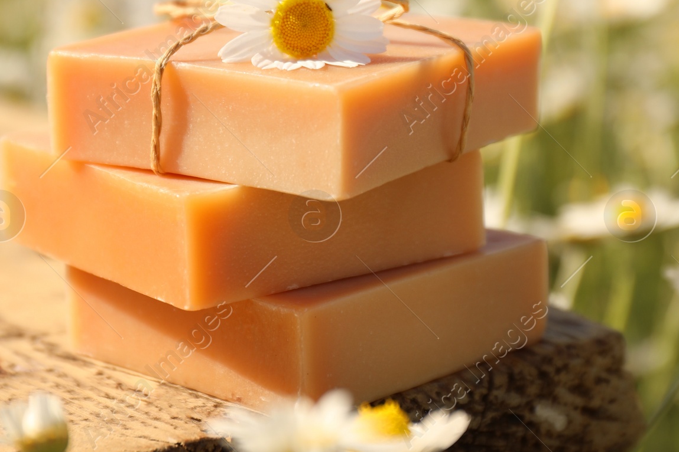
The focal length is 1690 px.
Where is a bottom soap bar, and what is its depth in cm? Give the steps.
Location: (326, 329)
Endpoints: (80, 350), (543, 304)
Span in pixels = sqrt((543 - 80)^2 + (350 - 304)^2) = 465 px
Physical span: about 9.2 cm
Depth = focal length * physical span / span in pixels = 1690 * 9.2 / 465 = 33.4 cm
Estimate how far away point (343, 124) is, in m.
0.307
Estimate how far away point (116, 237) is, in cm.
33.1
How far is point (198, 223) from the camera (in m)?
0.313
